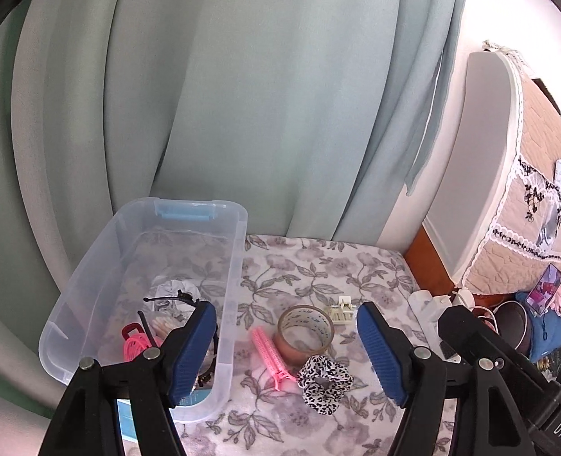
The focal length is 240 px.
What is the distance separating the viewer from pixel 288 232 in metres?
0.539

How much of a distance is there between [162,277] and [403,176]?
21.18 inches

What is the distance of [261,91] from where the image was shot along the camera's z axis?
332mm

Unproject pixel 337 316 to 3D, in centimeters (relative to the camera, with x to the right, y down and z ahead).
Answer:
(10.3, 15.9, 40.3)

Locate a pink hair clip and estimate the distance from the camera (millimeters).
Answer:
(268, 351), 318 millimeters

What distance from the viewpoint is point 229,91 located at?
0.320 metres

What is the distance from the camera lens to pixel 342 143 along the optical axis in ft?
1.276

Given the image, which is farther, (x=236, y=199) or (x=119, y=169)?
(x=236, y=199)

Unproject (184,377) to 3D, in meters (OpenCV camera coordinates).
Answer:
(-0.036, 0.054, 0.071)

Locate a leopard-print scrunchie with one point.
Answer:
(325,381)

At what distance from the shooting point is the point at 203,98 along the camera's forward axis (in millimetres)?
318

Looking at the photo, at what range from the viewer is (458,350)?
0.074m

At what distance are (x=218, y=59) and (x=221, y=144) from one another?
146 millimetres

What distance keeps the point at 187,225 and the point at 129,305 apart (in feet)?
0.624

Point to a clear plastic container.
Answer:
(231, 287)

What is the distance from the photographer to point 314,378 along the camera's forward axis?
280 mm

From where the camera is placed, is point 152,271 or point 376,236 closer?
point 152,271

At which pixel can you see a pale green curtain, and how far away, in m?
(227, 110), 0.342 m

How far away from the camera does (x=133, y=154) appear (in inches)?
13.73

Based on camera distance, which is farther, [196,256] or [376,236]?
[376,236]

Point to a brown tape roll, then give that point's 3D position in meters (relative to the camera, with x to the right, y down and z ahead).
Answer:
(306, 336), at (0.042, 0.178, 0.367)

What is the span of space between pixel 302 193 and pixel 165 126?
0.947 feet
